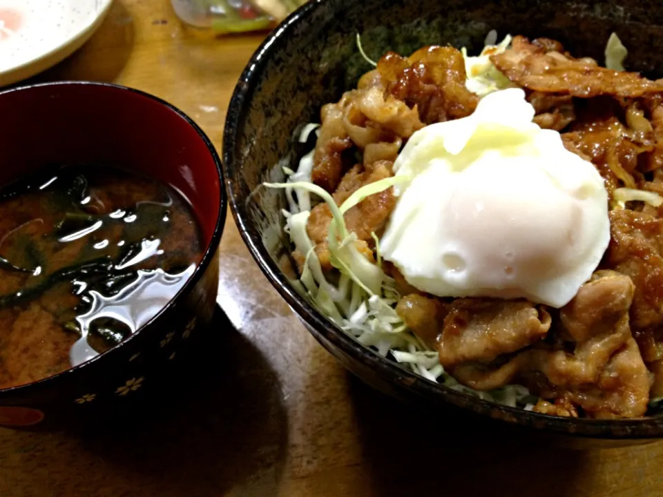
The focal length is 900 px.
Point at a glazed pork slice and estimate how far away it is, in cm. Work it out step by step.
Position in the image: (579, 357)
Endpoints: (472, 387), (632, 337)
Size in the image = sqrt((632 - 472)**2 + (387 - 337)**2) = 168 px
True size ~ 5.2 cm
Distance = focal length * true size / size in the image = 900 * 5.2 / 168 = 27.9 cm
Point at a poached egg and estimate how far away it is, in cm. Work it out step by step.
Position in the image: (496, 208)
Endpoints: (396, 186), (608, 233)
Size in the image = sqrt((608 - 396)**2 + (233 - 186)**2) = 217 px
True size ~ 7.0 cm
Distance = focal length * true size / size in the image = 900 * 7.0 / 217 = 29.0 cm
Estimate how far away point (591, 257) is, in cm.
29.0
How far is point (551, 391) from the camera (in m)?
0.289
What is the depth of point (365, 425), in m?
0.324
